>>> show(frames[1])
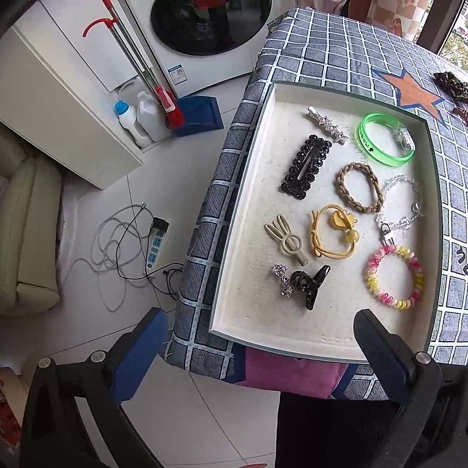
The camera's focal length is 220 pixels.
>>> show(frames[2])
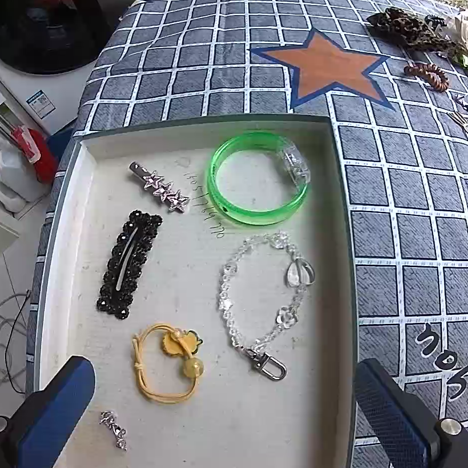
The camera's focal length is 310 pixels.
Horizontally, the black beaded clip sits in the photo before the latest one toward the right.
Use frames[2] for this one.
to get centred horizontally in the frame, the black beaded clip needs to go right.
